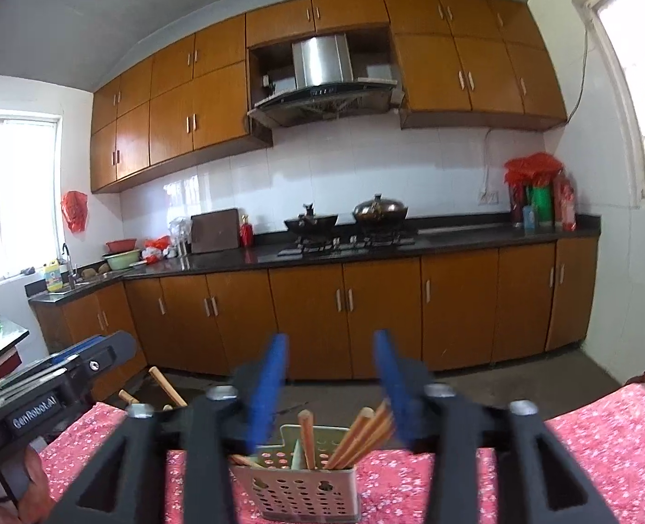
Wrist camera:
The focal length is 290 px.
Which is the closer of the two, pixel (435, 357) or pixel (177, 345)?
pixel (435, 357)
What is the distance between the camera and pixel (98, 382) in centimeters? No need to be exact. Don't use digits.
one hundred twenty-seven centimetres
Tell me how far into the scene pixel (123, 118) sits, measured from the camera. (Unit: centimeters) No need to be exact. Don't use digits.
one hundred sixty-three centimetres
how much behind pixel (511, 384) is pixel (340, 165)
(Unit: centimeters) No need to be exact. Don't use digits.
sixty-four centimetres
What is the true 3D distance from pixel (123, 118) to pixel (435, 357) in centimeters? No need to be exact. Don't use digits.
two hundred seventy-two centimetres
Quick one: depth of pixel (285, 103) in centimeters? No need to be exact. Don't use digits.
one hundred thirty-eight centimetres
